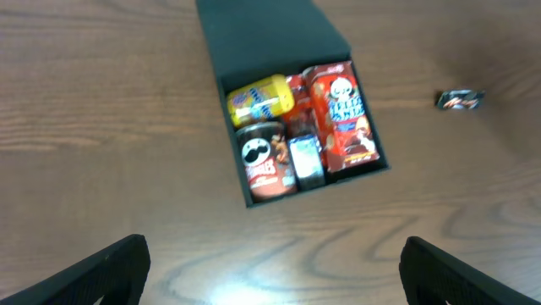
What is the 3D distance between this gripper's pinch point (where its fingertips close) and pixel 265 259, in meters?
0.332

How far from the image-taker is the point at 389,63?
0.494m

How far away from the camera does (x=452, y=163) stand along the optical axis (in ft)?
1.536

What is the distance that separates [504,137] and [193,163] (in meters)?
0.544

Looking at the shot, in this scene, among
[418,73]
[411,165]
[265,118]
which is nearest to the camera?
[265,118]

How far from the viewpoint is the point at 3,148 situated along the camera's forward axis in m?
0.393

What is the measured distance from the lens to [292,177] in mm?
376

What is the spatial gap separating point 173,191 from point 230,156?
0.325 ft

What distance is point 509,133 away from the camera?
1.616 ft

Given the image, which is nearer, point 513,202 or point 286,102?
point 286,102

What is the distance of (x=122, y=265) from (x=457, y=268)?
9.3cm

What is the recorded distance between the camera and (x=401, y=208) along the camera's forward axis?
1.449 feet

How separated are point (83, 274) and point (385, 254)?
0.439m

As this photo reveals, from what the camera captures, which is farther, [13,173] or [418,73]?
[418,73]

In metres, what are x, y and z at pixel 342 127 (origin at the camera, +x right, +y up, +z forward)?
(0.093, 0.034, 0.364)

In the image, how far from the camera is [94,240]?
38.3cm

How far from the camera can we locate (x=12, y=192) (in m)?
0.383

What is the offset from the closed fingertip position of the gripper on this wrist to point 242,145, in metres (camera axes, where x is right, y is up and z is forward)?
(-0.040, 0.044, 0.278)

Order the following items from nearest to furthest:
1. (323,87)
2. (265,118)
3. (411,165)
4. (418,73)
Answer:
(323,87), (265,118), (411,165), (418,73)

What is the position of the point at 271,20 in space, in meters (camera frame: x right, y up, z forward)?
(-0.001, 0.215, 0.447)

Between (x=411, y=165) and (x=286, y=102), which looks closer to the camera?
(x=286, y=102)

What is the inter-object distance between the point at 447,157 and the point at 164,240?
0.478m

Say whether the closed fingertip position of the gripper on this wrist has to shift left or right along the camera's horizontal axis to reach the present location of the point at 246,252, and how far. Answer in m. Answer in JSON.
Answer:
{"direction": "left", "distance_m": 0.037}

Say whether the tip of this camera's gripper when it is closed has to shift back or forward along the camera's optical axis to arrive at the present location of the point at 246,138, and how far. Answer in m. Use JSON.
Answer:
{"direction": "forward", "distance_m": 0.276}

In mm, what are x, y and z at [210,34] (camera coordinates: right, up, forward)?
(-98, 186, 429)

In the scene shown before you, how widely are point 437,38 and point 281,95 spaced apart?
1.173 ft

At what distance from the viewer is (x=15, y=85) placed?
0.413m
